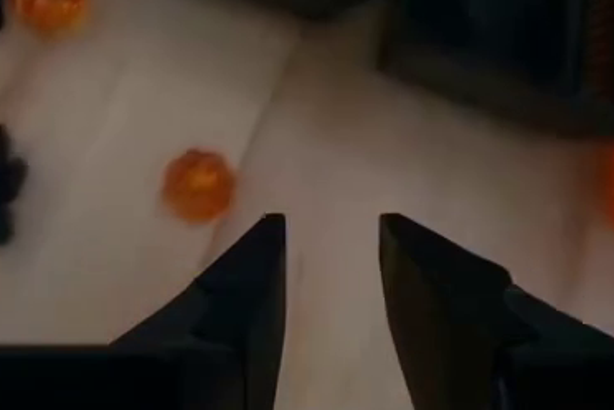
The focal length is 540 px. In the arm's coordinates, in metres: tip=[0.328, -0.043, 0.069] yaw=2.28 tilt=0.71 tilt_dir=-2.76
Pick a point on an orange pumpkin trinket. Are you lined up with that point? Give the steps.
Orange pumpkin trinket: pixel (198, 177)
Going straight down, the gripper lands at: (268, 275)
Error right in the image ≈ -0.025 m
Error up in the image ≈ 0.029 m
Image right, in the arm's axes = (cos(yaw), sin(yaw)) = (cos(2.28), sin(2.28)) = (-0.651, 0.759)
Image up, in the arm's axes = (-sin(yaw), cos(yaw)) = (-0.759, -0.651)
Move = error right · image right + error up · image up = -0.025 · (-0.651, 0.759) + 0.029 · (-0.759, -0.651) = (-0.006, -0.038) m
New position = tip + move = (0.328, -0.043) + (-0.006, -0.038) = (0.322, -0.081) m
Distance to move = √((-0.006)² + (-0.038)²) = 0.038 m
Lined up (within 0.02 m)? 0.038 ≥ 0.02, so no
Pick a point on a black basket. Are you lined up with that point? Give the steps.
Black basket: pixel (550, 23)
Going straight down, the gripper lands at: (268, 275)
Error right in the image ≈ 0.122 m
Error up in the image ≈ 0.110 m
Image right, in the arm's axes = (cos(yaw), sin(yaw)) = (cos(2.28), sin(2.28)) = (-0.651, 0.759)
Image up, in the arm's axes = (-sin(yaw), cos(yaw)) = (-0.759, -0.651)
Move = error right · image right + error up · image up = 0.122 · (-0.651, 0.759) + 0.110 · (-0.759, -0.651) = (-0.163, 0.021) m
New position = tip + move = (0.328, -0.043) + (-0.163, 0.021) = (0.165, -0.022) m
Distance to move = √((-0.163)² + 0.021²) = 0.164 m
Lined up (within 0.02 m)? 0.164 ≥ 0.02, so no
